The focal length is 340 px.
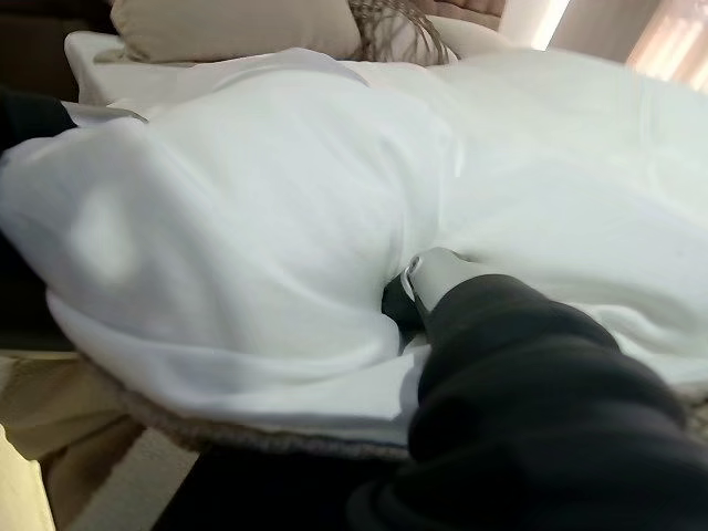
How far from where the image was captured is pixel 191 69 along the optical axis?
651mm

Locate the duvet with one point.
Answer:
(253, 220)

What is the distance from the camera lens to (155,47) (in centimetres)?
65.4

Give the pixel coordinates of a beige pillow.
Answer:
(220, 28)

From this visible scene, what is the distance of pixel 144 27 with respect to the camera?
66.1cm

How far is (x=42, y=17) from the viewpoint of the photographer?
718 millimetres

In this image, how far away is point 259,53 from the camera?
0.770m

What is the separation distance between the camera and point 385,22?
95.8cm
